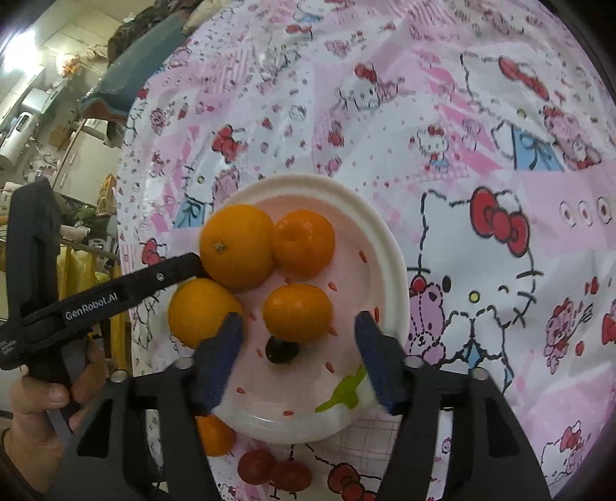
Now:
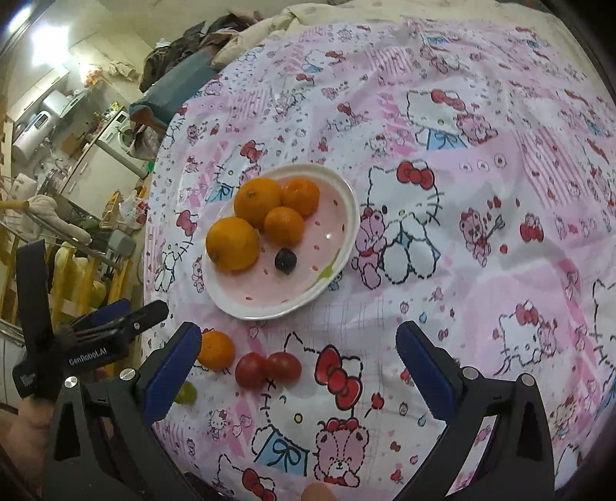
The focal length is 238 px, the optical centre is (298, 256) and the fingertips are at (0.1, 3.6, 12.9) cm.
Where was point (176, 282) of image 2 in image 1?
[155, 341]
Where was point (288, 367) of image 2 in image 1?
[295, 479]
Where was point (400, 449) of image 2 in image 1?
out of view
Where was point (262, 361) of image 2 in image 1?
[266, 468]
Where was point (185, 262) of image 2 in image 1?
[159, 316]
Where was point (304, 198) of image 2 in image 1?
[311, 255]
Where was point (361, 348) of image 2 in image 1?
[383, 473]
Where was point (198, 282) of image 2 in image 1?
[178, 345]
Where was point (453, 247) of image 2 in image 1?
[531, 358]
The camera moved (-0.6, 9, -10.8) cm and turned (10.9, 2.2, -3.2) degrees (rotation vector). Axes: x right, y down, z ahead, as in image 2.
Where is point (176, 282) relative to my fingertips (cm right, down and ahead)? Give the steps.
Match in image 1: (155, 341)
Lens distortion: too large to triangulate
Estimated depth ≈ 30.1 cm
Right of the camera ≈ -17.1 cm
Down from the camera ≈ 3.6 cm
Offset = (right, down, depth) - fingertips = (-17.1, 3.6, 30.1) - (0.1, 3.6, 12.9) = (-17.2, 0.0, 17.2) cm
Would the fingertips close on that exact spot? no
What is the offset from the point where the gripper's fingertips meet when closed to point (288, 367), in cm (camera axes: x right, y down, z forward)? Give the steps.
Match in image 1: (295, 479)
Lens distortion: too large to triangulate
Estimated depth ≈ 19.1 cm
Right of the camera ≈ -0.9 cm
Down from the camera ≈ 9.6 cm
Offset = (right, down, depth) - fingertips = (-0.9, 9.6, 19.1) - (0.1, 3.6, 12.9) = (-1.0, 6.0, 6.2) cm
Would the fingertips close on that exact spot? no
